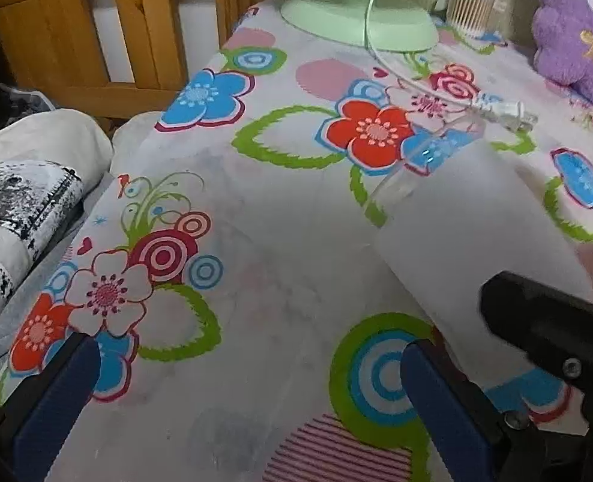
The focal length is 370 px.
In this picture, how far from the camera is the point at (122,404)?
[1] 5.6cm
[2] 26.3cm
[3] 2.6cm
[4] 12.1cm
4
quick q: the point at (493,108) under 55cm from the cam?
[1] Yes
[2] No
1
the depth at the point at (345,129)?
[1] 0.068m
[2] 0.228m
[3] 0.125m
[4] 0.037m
2
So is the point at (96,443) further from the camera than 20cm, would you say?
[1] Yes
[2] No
2
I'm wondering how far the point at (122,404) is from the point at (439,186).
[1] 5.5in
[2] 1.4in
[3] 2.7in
1
